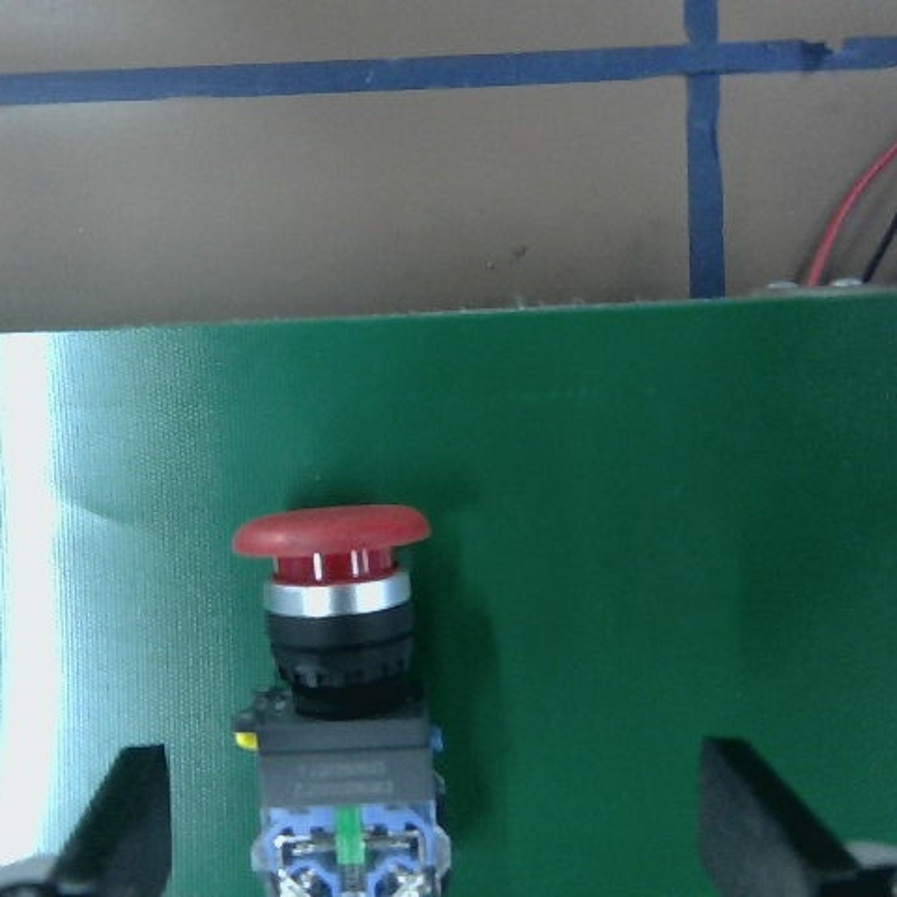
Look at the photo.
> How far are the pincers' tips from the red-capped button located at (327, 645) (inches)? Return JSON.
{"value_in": 1.2}
